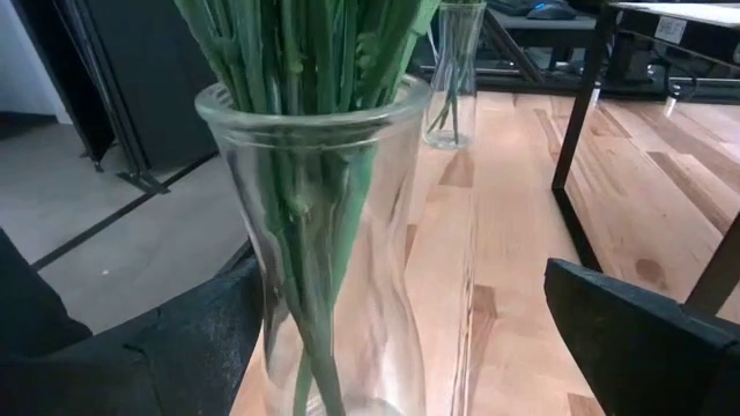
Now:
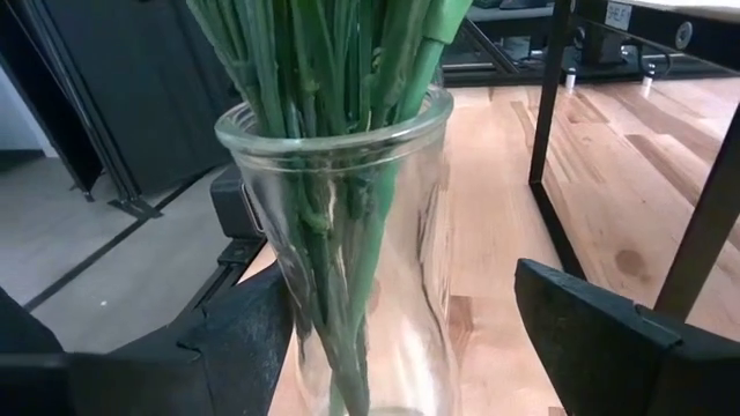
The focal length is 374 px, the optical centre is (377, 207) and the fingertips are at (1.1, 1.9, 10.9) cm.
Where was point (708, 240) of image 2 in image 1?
[736, 256]
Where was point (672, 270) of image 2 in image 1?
[701, 278]
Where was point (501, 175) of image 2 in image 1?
[524, 178]
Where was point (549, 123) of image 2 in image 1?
[579, 131]
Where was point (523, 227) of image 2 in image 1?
[545, 228]
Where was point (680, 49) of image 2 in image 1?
[737, 63]
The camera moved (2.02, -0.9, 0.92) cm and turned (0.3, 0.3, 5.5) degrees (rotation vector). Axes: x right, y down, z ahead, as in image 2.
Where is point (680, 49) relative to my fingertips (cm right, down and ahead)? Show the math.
Same point in image 1: (737, 63)
Lens distortion: small
Without the rotation = (737, 63) rotated by (-0.3, -0.3, -5.5) degrees = (717, 32)
Parallax in x = 717 - 680 = 37 px
Pixels from centre = 717 - 377 = 340 px
Depth = (focal length · move right - pixels from centre · move ahead) / parallax = (374 · 2.02 - 340 · 0.92) / 37 = (755.48 - 312.8) / 37 = 442.68 / 37 = 12.0 cm
Right of the camera ≈ 9.9 cm
Down from the camera ≈ -5.1 cm
Offset = (right, down, depth) - fingertips = (9.9, -5.1, 12.0) - (1.1, 1.9, 10.9) = (8.8, -7.0, 1.1) cm
Would the fingertips close on that exact spot? no
